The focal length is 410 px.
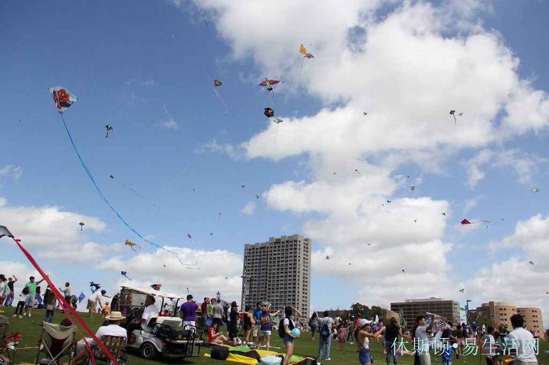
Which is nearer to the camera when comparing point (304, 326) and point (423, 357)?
point (423, 357)

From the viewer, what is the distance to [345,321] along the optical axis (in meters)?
21.8

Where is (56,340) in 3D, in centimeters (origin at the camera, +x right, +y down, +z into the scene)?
(-368, 265, 682)

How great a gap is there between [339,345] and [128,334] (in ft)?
37.6

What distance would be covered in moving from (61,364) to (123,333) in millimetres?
1258

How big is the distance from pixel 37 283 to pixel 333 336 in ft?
56.3

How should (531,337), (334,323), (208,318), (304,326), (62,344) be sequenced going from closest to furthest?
(531,337) < (62,344) < (208,318) < (334,323) < (304,326)

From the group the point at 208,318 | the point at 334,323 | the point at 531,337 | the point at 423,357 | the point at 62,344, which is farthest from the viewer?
the point at 334,323

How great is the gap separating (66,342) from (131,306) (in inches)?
435

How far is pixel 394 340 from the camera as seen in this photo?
414 inches

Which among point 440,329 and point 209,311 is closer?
point 440,329

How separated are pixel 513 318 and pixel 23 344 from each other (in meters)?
10.2

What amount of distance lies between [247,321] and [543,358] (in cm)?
1346

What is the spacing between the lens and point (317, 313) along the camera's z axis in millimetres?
19250

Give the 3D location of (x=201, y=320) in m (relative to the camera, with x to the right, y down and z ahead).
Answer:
(-2.67, 5.02, 14.78)

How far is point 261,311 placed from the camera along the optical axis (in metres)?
13.6

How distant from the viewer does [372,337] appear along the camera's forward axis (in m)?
7.77

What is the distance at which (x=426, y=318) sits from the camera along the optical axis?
922 centimetres

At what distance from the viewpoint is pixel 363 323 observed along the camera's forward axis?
851 cm

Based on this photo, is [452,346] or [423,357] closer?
[423,357]

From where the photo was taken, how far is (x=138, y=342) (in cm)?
964

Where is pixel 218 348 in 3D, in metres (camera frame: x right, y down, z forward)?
(-1.46, 4.32, 10.55)

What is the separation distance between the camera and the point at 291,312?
8.34m
